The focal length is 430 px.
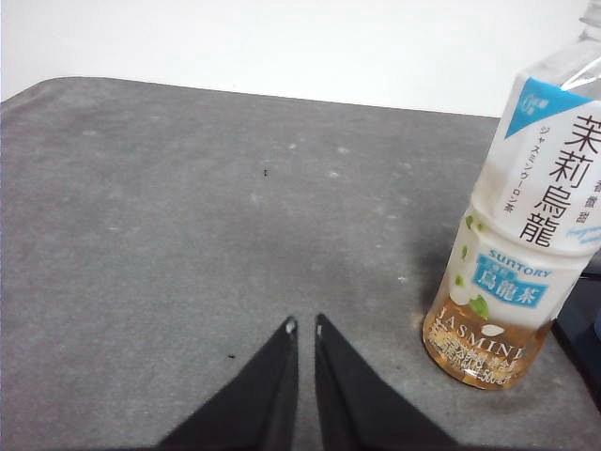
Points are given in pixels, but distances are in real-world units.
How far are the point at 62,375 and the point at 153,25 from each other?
545 mm

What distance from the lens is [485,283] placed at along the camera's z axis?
227 mm

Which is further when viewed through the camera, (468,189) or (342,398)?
(468,189)

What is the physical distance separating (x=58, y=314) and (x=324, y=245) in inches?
7.91

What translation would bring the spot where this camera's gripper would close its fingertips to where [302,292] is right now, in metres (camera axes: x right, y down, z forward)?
(-0.004, 0.020, 0.192)

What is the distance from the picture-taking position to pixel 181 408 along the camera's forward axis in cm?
22.9

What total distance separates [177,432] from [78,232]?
1.053ft

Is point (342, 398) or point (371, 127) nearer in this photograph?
point (342, 398)

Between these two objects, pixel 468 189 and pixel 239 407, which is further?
pixel 468 189

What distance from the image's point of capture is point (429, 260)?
1.197ft

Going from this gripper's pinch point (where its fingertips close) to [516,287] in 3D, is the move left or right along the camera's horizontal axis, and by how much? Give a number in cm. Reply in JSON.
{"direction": "right", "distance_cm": 10.4}

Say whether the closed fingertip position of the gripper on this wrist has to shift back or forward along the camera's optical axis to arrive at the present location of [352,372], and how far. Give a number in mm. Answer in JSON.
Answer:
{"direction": "back", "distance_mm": 35}

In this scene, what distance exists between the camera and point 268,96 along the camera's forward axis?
0.691 m

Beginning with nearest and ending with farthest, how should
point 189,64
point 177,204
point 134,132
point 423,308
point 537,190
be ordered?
point 537,190 → point 423,308 → point 177,204 → point 134,132 → point 189,64

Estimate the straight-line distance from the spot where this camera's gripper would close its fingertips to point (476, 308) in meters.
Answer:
0.147

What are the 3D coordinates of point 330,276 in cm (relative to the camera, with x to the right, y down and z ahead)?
(1.8, 4.0, 33.3)

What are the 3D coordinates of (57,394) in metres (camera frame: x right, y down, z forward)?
(-0.133, 0.090, 0.228)

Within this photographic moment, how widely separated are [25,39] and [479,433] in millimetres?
751

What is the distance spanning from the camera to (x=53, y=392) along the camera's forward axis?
0.229 metres

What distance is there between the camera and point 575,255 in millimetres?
197

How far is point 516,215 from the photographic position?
20.5 cm

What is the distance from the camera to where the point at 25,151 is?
44.7 cm

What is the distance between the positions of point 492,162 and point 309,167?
29.4cm

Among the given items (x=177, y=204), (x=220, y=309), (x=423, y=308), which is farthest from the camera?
(x=177, y=204)

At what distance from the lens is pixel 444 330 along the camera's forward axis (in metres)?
0.260

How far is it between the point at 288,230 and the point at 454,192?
0.695ft

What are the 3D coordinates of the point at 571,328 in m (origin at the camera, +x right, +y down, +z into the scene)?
(0.185, 0.072, 0.301)
